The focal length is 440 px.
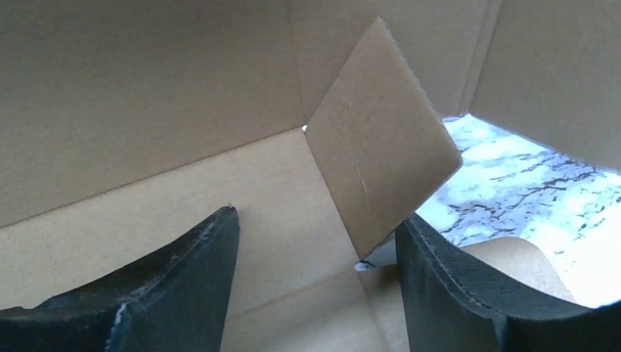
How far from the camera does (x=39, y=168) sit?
13.8 cm

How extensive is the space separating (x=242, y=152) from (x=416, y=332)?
0.295 ft

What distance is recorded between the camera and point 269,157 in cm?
16.6

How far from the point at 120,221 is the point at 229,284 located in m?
0.048

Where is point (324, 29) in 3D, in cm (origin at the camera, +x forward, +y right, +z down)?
(13.1, 0.4, -4.4)

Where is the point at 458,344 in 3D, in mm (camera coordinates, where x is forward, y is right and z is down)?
(73, 25, 28)

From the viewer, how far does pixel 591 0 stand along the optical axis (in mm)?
117

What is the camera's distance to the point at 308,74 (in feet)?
0.480

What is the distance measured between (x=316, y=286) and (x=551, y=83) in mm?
104

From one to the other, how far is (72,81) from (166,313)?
0.069m

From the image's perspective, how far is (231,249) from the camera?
5.43 inches

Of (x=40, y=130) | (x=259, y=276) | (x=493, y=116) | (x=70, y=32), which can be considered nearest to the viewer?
(x=70, y=32)

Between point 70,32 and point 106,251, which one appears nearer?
point 70,32

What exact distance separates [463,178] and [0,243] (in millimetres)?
161

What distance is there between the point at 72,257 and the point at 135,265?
0.220ft

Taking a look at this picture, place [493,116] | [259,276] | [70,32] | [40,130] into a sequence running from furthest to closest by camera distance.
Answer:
[493,116] > [259,276] > [40,130] > [70,32]

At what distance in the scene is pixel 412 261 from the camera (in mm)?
114

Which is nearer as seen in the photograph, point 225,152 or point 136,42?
point 136,42

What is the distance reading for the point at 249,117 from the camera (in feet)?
0.508

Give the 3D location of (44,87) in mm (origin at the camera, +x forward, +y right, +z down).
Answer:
(116, -68, -23)

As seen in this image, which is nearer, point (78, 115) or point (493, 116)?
point (78, 115)

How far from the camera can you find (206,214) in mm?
157

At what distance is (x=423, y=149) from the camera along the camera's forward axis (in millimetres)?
118
